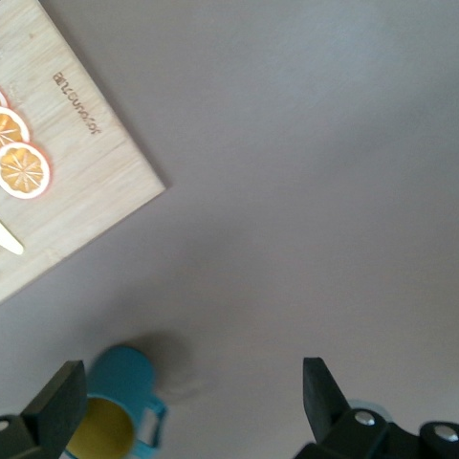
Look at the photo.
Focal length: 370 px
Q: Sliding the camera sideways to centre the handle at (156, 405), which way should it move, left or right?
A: left
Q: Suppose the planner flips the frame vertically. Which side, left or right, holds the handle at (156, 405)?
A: left
